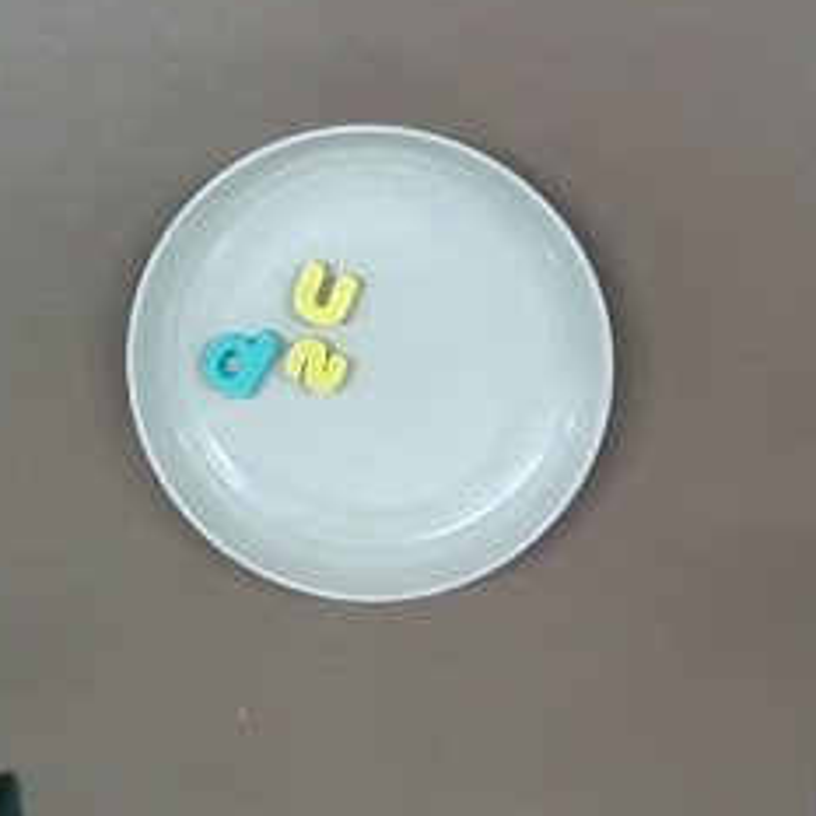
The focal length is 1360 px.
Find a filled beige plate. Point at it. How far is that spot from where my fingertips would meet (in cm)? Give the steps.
Where the fingertips would meet: pixel (434, 814), depth: about 16.4 cm
Filled beige plate: pixel (446, 509), depth: about 58.2 cm
Forward = object depth - fingertip depth = 58.2 - 16.4 = 41.8 cm
Right of the fingertips: about -2.2 cm
Down from the fingertips: about 2.1 cm
Total distance = sqrt(forward^2 + right^2 + down^2) = sqrt(41.8^2 + (-2.2)^2 + 2.1^2) = 41.9 cm
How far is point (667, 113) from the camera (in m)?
0.563
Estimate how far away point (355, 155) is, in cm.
55.0
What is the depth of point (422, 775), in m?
0.609
